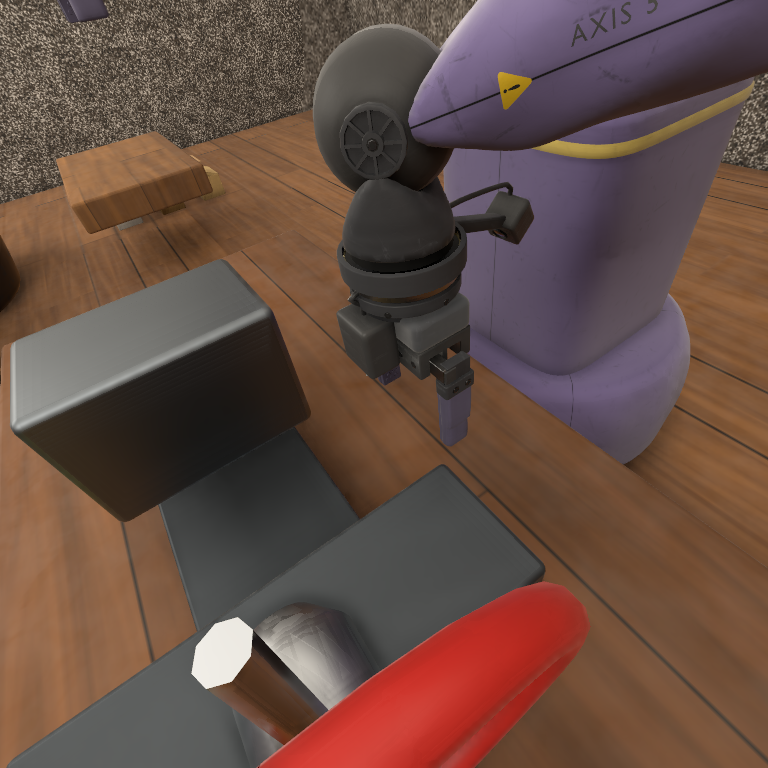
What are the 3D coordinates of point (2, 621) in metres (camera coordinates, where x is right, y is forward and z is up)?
(-0.305, 0.339, -0.190)

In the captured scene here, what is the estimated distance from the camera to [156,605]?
33.1 centimetres

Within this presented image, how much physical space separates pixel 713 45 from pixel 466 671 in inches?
7.28

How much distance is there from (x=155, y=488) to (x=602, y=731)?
11.96 inches

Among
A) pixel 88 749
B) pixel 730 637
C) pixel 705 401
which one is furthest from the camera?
pixel 705 401

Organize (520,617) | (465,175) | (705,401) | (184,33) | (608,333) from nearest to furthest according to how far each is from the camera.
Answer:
(520,617), (465,175), (608,333), (705,401), (184,33)

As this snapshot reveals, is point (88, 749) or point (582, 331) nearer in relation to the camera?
point (88, 749)

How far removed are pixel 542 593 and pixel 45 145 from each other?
301.7 cm

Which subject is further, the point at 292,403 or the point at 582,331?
the point at 582,331

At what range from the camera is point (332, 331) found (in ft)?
1.812

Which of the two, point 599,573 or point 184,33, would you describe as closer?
point 599,573

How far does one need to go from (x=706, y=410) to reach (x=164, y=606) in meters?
0.860

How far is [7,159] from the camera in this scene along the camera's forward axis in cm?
212.5

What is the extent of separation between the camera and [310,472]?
1.077 feet

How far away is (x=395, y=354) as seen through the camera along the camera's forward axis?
0.248m

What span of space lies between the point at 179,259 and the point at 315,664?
62.33 inches

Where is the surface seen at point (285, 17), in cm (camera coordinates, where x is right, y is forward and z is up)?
(-57.1, 245.0, 212.4)

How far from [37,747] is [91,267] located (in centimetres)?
173.8

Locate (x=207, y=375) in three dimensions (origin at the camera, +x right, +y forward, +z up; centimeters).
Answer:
(-10.1, 24.3, 0.5)

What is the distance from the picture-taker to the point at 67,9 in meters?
0.306

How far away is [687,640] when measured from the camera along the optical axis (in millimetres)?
271

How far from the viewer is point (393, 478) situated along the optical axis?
0.384m

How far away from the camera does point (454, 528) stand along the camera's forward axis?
0.549 feet
